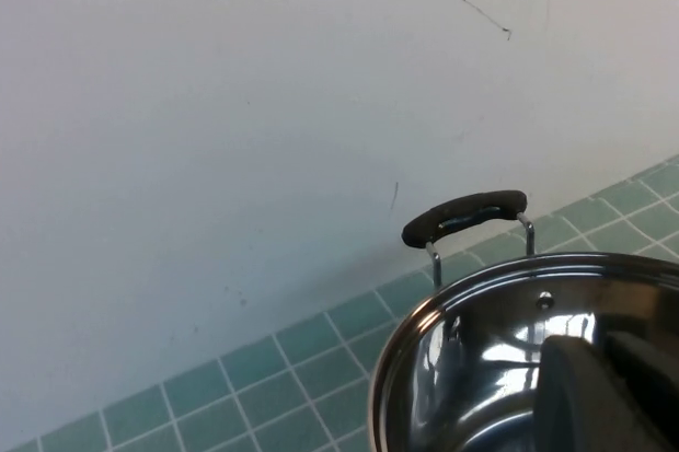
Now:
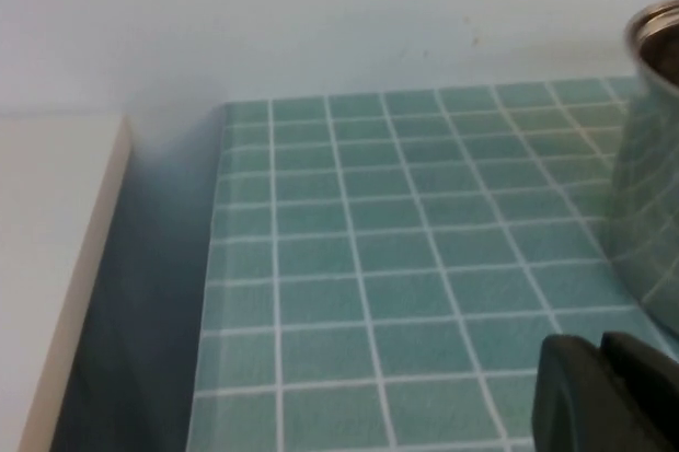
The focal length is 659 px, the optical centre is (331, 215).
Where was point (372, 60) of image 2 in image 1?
[143, 365]
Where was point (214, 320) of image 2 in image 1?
out of view
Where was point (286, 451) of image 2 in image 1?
out of view
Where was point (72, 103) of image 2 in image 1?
out of view
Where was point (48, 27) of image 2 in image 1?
out of view
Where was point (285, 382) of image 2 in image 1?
out of view
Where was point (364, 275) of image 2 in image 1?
out of view
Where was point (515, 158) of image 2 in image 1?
[316, 451]
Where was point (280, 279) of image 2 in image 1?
out of view
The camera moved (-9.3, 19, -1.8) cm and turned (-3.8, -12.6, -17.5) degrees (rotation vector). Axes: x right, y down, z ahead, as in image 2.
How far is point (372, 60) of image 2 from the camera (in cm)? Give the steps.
Same point in image 1: (143, 365)
Lens distortion: small
Without the rotation = (143, 365) rotated by (3.8, 12.6, 17.5) degrees = (264, 276)
Shift in y = 276 - 60 = 216 px
Pixels from centre = 276 - 215 = 61 px
Depth = (focal length · move down - pixels from centre · move ahead) / shift = (659 · 19 - 61 · (-1.8)) / 216 = (12521 - (-109.8)) / 216 = 12630.8 / 216 = 58.5 cm
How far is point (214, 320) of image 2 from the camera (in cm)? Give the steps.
Same point in image 1: out of view, so can't triangulate
Estimated depth ≈ 37.7 cm
